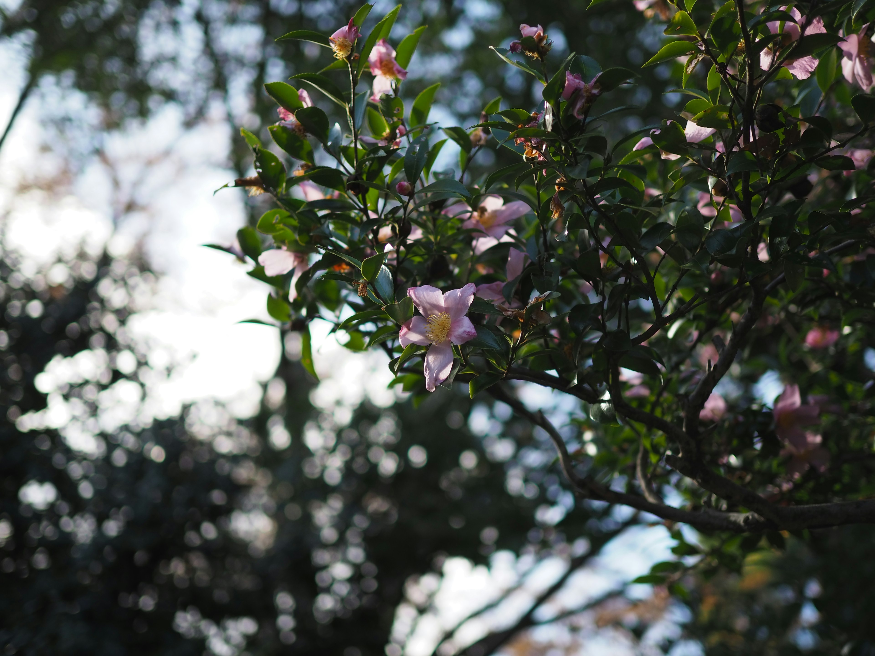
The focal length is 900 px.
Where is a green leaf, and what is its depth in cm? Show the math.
Position in the image: (307, 352)
Edges: (304, 329), (317, 380)
Apparent size = √((317 − 304)² + (380 − 329)²) = 53 px
Actual size ≈ 3.7 cm
Depth = focal length × actual size ÷ apparent size = 900 × 3.7 ÷ 53 = 62.8 cm
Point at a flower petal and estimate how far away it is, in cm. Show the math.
Position in the image: (437, 365)
Edges: (430, 391), (444, 342)
Apparent size = √((444 − 430)² + (391 − 342)²) = 51 px
Actual size ≈ 2.9 cm
Depth = focal length × actual size ÷ apparent size = 900 × 2.9 ÷ 51 = 51.2 cm
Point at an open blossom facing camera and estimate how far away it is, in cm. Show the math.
Position in the image: (438, 327)
Edges: (429, 390), (446, 292)
Apparent size = √((446 − 429)² + (390 − 292)²) = 99 px
Actual size ≈ 5.7 cm
Depth = focal length × actual size ÷ apparent size = 900 × 5.7 ÷ 99 = 51.8 cm
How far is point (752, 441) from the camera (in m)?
0.700
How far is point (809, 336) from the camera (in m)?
0.871
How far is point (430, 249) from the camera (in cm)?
60.3
